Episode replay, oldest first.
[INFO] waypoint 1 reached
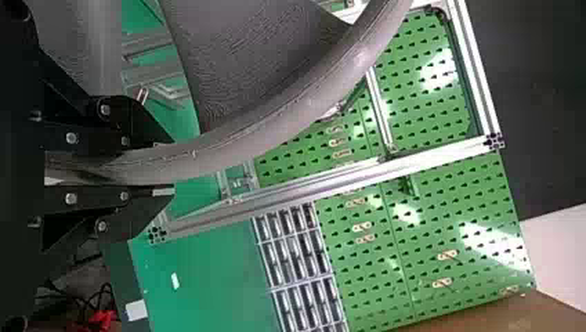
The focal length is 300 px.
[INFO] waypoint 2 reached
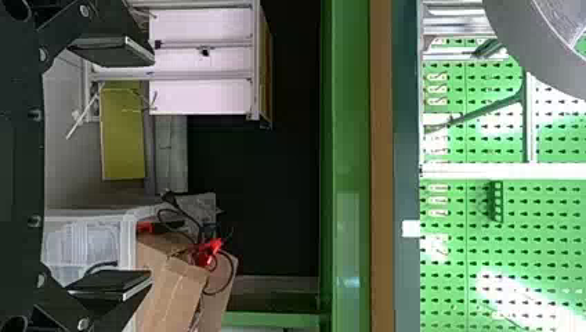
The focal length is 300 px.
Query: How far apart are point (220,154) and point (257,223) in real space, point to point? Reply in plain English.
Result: Roughly 33.6cm.
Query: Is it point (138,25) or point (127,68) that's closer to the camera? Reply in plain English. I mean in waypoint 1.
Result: That's point (127,68).
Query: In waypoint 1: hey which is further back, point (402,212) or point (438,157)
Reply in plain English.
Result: Point (402,212) is deeper.
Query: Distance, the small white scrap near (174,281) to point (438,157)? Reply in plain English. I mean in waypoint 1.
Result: Best guess: 36.6cm.
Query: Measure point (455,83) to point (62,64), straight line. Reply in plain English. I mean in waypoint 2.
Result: Roughly 135.7cm in a straight line.
